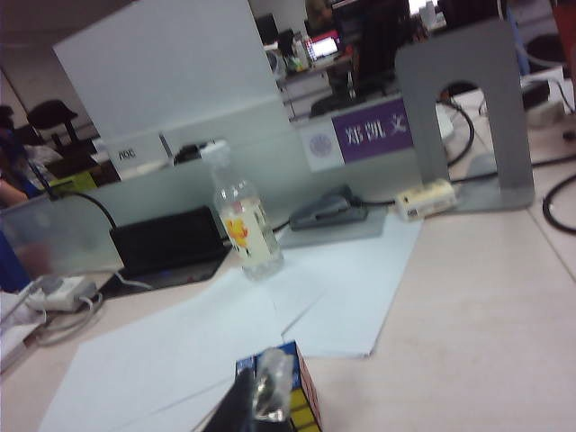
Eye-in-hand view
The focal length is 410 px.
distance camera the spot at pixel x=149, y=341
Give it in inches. Estimated at 22 inches.
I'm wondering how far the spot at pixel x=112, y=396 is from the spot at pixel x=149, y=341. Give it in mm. Around 90 millimetres, point to point.
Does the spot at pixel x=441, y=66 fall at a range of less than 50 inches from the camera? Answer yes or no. Yes
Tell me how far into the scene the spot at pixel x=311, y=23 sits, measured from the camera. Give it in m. 4.78 metres from the camera.
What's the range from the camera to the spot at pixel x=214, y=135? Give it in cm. Somewhere near 88 centimetres.
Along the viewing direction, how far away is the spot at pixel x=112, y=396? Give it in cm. The depth is 48 centimetres.
